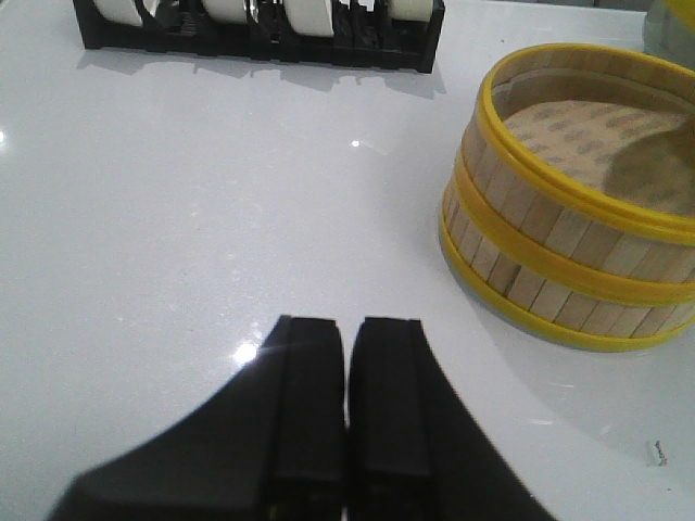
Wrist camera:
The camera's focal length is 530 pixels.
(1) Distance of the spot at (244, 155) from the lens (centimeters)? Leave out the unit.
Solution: 50.7
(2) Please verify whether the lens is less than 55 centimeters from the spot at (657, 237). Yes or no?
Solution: yes
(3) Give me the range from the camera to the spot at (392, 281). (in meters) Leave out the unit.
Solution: 0.416
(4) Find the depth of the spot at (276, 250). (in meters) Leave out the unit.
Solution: 0.426
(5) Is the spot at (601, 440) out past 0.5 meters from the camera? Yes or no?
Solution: no
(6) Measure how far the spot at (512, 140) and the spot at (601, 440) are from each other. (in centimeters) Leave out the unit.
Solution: 19.9
